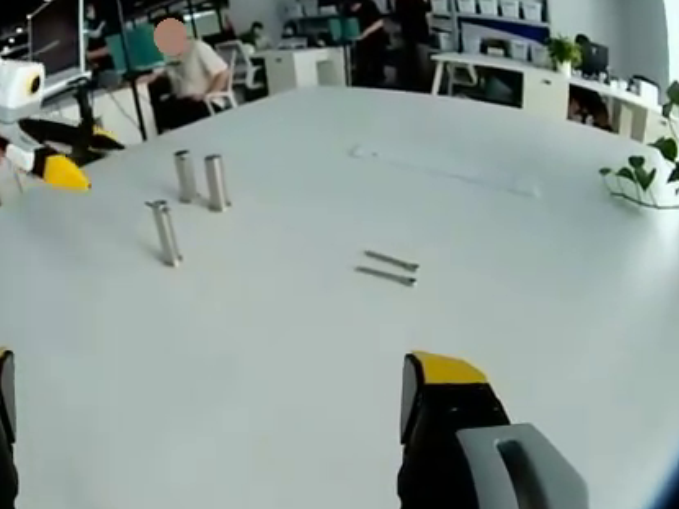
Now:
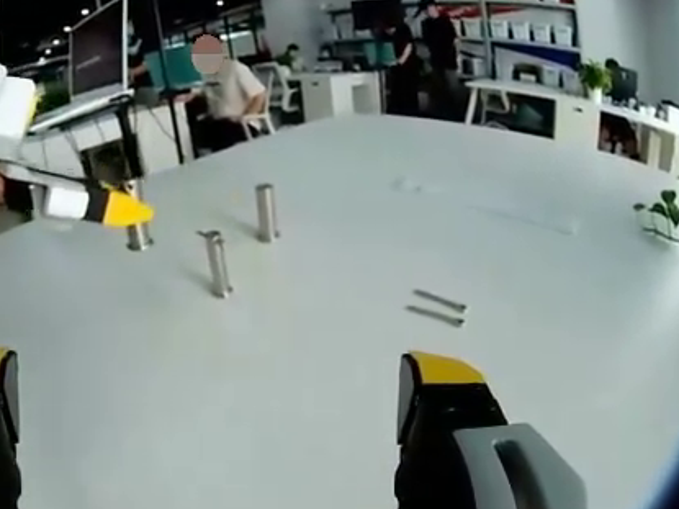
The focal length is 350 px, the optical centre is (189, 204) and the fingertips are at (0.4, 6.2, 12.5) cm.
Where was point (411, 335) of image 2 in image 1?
[363, 296]
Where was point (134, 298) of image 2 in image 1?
[88, 271]
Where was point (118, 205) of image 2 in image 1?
[57, 167]
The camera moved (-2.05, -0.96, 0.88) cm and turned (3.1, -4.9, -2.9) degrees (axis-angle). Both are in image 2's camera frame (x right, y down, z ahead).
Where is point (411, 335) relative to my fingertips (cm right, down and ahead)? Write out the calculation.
Same point in image 1: (363, 296)
Lens distortion: too large to triangulate
Estimated depth ≈ 21.0 cm
Right of the camera ≈ 16.6 cm
Down from the camera ≈ 9.8 cm
Offset = (right, down, depth) - fingertips = (16.6, 9.8, 21.0) - (0.4, 6.2, 12.5) = (16.2, 3.6, 8.5) cm
If I closed now, would that point be between the fingertips? no
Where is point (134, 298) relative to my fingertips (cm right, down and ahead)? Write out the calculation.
Same point in image 1: (88, 271)
Lens distortion: too large to triangulate
Estimated depth ≈ 32.8 cm
Right of the camera ≈ -5.3 cm
Down from the camera ≈ 9.1 cm
Offset = (right, down, depth) - fingertips = (-5.3, 9.1, 32.8) - (0.4, 6.2, 12.5) = (-5.7, 2.9, 20.3) cm
If I closed now, would that point be between the fingertips? no
